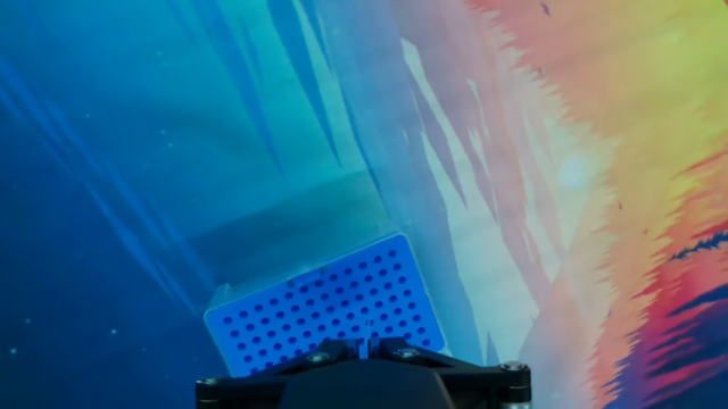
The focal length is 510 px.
[INFO] the point at [502, 291]/the point at [319, 74] farther from lens: the point at [502, 291]
[INFO] viewer distance to the point at [542, 381]: 36.9 cm
[INFO] distance from the point at [319, 74] to the point at [110, 53]: 11.1 cm
